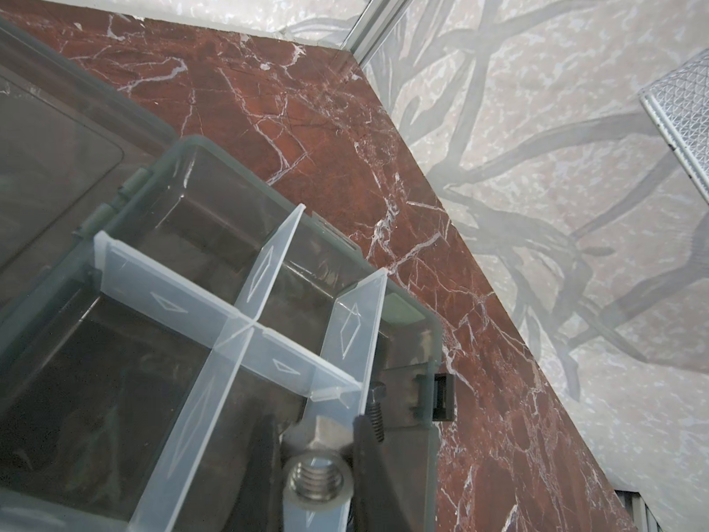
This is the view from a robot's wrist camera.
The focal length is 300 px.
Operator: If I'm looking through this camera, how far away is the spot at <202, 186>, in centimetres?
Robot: 16.8 cm
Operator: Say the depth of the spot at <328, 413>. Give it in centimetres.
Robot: 15.7 cm
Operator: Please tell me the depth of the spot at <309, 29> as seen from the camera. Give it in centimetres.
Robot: 37.6 cm
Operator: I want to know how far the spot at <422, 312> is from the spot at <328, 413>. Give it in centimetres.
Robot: 9.9 cm
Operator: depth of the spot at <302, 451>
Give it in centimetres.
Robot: 7.7 cm
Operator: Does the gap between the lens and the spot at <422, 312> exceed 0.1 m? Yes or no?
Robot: yes
